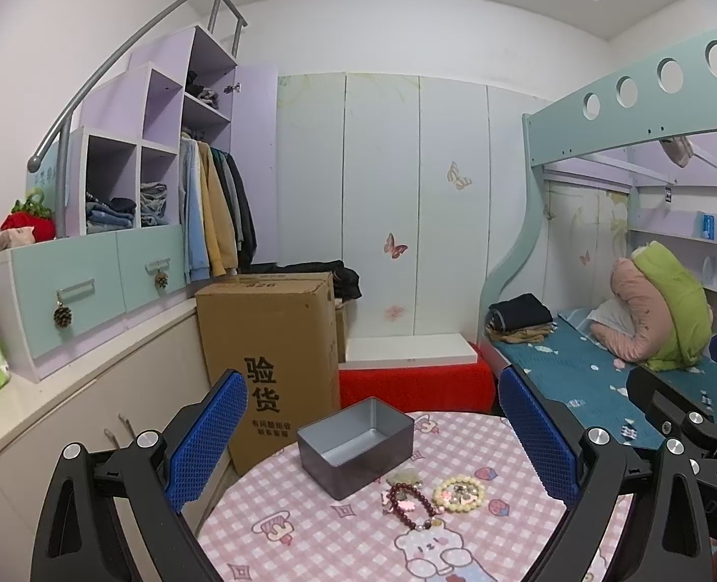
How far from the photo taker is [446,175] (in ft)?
5.135

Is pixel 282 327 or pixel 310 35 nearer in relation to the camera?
pixel 282 327

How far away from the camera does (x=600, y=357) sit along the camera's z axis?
3.858 ft

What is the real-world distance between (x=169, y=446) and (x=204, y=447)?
0.012 metres

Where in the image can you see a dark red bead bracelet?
[409,504]

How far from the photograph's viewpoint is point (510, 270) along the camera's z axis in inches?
64.74

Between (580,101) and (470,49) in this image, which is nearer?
(580,101)

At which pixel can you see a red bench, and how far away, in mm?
[416, 384], 1425 mm

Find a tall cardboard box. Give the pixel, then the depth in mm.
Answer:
(273, 353), 1010 mm

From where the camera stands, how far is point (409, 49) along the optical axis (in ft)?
4.590

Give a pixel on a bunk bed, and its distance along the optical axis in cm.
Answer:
[574, 371], 110.3 cm

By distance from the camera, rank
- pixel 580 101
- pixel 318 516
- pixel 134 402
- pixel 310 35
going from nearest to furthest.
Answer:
pixel 318 516
pixel 134 402
pixel 580 101
pixel 310 35

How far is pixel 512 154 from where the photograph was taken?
1520 mm

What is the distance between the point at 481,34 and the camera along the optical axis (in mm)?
1348

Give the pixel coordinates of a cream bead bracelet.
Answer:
(459, 494)

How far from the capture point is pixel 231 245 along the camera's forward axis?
4.034 feet

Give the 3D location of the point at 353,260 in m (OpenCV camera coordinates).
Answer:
(-0.029, -0.162, 1.679)

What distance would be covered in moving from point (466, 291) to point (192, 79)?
1813 millimetres

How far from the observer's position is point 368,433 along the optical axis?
48.9 centimetres

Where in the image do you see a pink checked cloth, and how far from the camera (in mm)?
(324,548), 270 mm

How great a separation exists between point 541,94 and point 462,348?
5.343 feet

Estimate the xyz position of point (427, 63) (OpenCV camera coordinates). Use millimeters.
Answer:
(381, -1288, 1419)

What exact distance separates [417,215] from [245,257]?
35.80 inches
